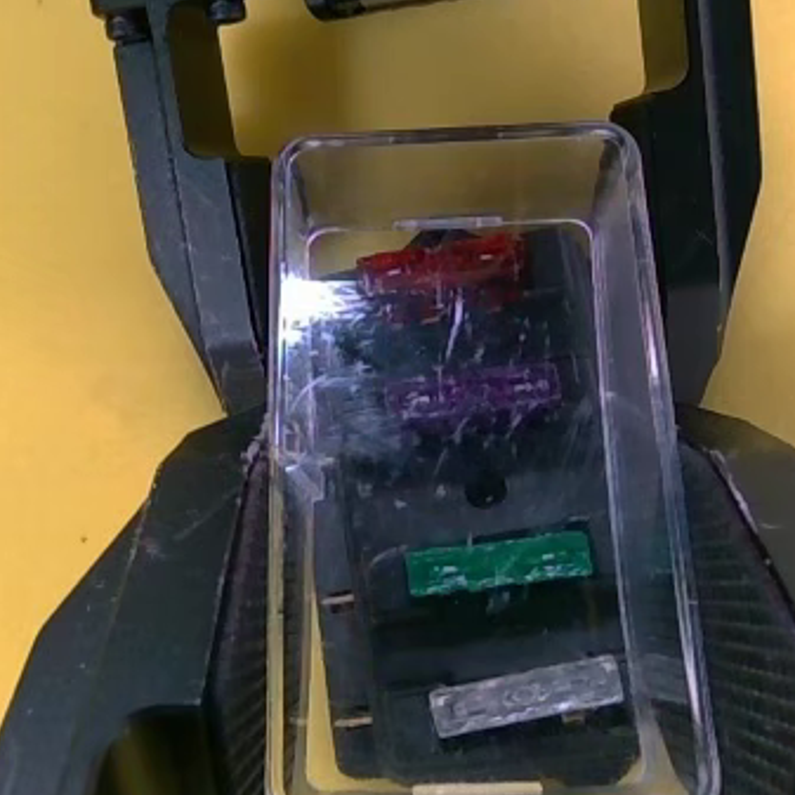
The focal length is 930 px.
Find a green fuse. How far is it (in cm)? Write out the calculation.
Position in the image: (463, 569)
Edge pixels: (409, 575), (587, 552)
Size in the image = sqrt((587 - 409)**2 + (575 - 552)**2) = 179 px
Physical size ~ 1.7 cm
Distance from the camera = focal length * physical size / size in the image = 930 * 1.7 / 179 = 8.8 cm
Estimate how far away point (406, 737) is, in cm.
8.8
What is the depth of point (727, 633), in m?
0.073
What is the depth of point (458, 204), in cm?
10.3
